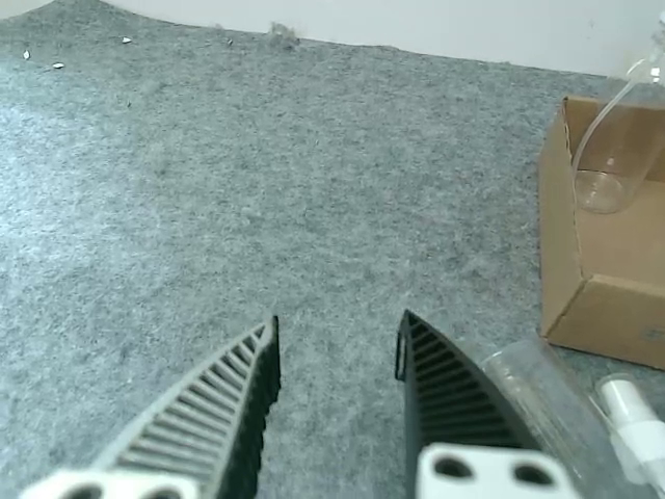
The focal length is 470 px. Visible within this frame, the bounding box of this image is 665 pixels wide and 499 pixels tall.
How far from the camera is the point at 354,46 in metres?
0.478

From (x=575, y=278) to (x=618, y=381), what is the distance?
56 mm

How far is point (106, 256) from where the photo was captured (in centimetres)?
29.2

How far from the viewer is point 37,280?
11.01 inches

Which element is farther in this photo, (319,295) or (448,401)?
(319,295)

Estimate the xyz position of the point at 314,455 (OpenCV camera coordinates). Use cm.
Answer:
(-0.8, 9.3, 21.6)

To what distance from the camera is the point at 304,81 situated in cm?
42.4

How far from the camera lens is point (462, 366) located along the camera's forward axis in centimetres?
11.0

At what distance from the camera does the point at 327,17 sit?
483mm

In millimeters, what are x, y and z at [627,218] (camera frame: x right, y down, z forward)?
(207, -24, 329)

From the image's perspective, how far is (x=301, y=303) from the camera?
271 millimetres

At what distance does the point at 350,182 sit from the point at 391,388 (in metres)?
0.160

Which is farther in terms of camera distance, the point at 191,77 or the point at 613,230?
the point at 191,77

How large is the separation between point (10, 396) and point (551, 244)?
1.010ft

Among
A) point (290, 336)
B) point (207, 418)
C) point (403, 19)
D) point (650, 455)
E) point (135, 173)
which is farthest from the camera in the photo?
point (403, 19)

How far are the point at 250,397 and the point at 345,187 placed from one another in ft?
0.843

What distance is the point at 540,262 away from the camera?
0.298 meters

